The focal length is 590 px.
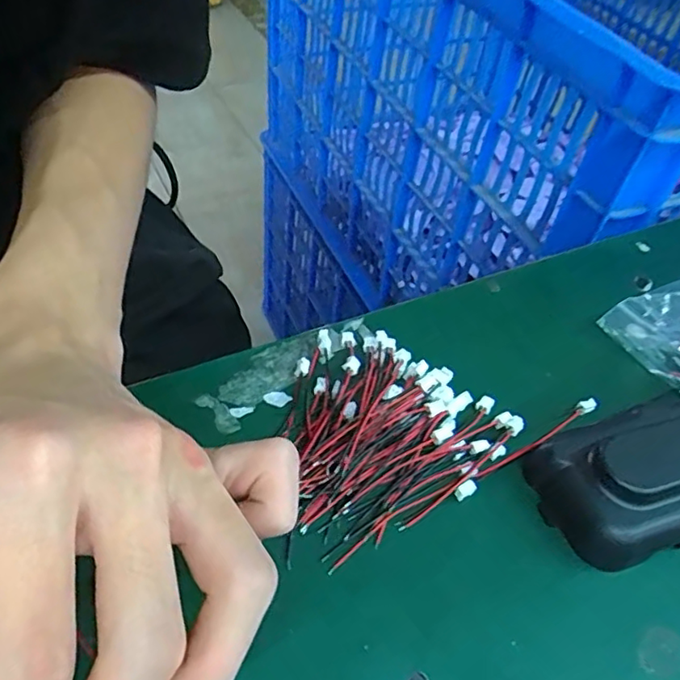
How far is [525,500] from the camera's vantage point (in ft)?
0.745

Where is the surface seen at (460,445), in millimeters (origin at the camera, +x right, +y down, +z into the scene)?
(48, 42, 235)

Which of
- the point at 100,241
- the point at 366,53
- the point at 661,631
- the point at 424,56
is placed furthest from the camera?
the point at 366,53

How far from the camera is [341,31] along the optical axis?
64.3 cm

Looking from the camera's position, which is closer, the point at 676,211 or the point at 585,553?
the point at 585,553

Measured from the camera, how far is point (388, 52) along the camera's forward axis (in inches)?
22.39

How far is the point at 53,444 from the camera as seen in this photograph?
0.439ft

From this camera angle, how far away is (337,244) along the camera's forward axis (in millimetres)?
815

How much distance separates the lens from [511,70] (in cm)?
43.1

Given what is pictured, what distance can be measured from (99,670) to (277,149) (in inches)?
33.92

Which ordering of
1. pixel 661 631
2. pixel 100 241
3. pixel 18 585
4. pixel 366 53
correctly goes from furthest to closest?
pixel 366 53 → pixel 100 241 → pixel 661 631 → pixel 18 585

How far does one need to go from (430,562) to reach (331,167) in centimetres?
63.3

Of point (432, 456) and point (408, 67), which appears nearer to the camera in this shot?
point (432, 456)

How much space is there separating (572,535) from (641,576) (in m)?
0.026

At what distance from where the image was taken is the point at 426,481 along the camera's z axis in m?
0.225

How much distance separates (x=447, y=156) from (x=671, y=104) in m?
0.229

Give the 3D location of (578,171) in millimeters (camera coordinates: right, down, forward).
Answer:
(160, -113, 399)

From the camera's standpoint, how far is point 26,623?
0.125 m

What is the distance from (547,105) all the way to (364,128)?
285 mm

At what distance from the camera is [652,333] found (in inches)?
10.94

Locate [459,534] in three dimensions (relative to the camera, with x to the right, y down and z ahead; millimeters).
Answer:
(43, 71, 216)

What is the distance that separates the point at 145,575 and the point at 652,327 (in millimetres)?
247

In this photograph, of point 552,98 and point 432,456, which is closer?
point 432,456
